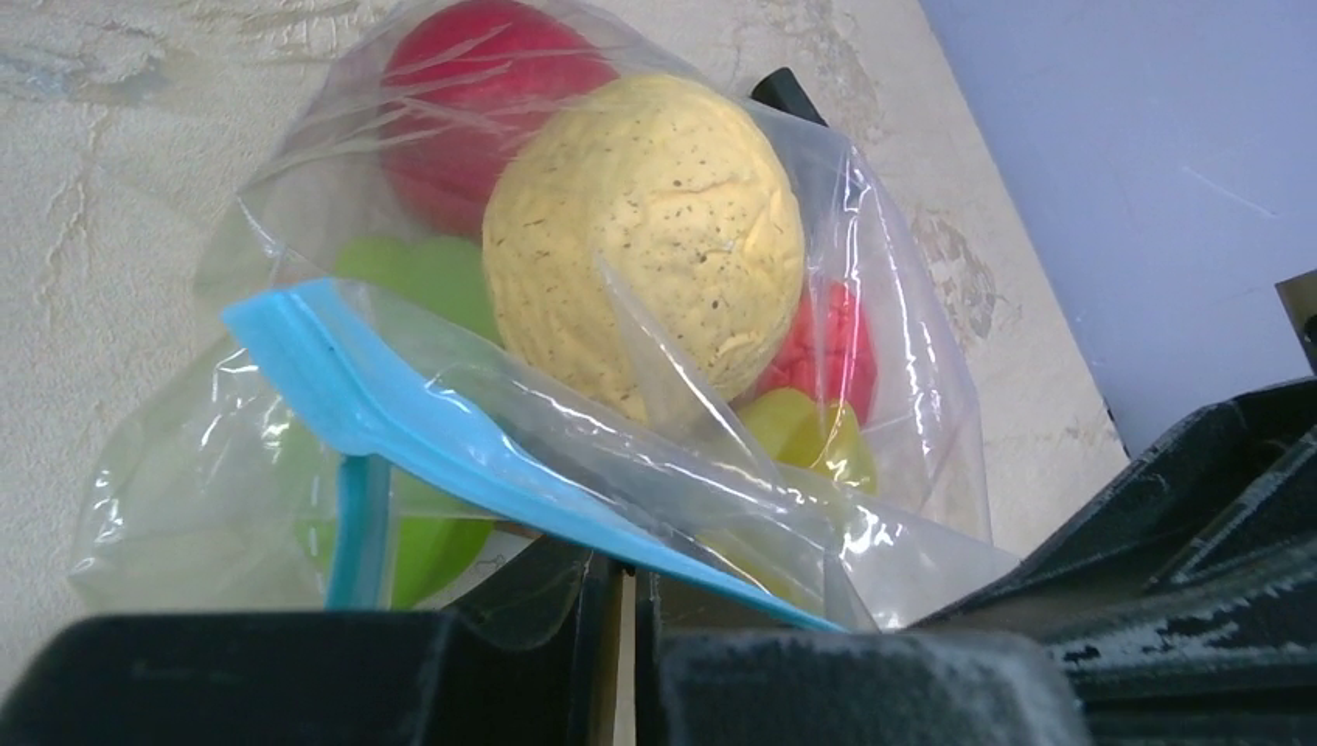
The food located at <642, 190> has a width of 7 cm.
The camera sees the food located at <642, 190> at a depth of 12 cm.
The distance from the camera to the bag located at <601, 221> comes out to 12 cm.
